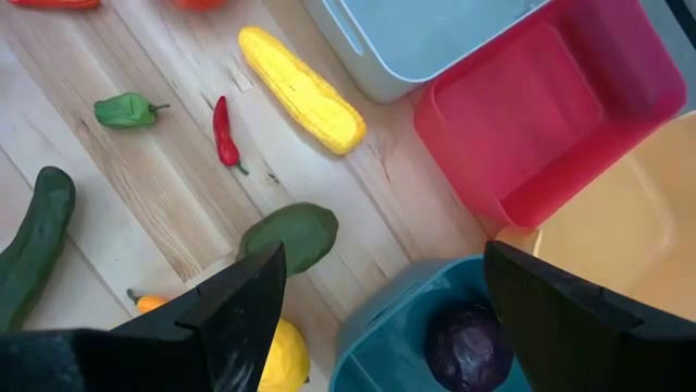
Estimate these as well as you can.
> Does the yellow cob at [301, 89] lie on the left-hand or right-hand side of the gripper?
Left
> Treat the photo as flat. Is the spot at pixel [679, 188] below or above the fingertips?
Above
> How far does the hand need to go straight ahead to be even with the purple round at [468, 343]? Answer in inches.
Roughly 4.2 in
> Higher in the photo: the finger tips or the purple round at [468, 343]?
The finger tips
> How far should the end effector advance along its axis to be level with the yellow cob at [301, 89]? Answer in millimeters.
Roughly 169 mm
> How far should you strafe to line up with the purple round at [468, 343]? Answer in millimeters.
Right 73 mm
